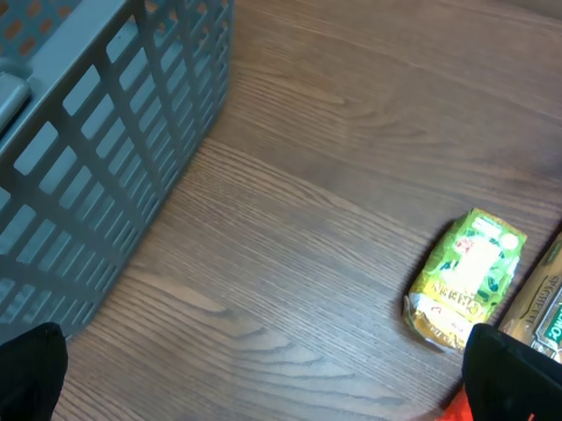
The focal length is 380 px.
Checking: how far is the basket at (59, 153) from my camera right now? 19.3 cm
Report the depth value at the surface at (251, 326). 36.9 cm
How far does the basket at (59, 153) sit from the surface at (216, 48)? 17.7 cm
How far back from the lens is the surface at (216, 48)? 31.9 cm
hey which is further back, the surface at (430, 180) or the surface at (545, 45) The surface at (545, 45)
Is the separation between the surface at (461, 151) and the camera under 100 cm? Yes
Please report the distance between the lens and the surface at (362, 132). 45.5 cm
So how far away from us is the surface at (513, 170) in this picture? 44.8 cm
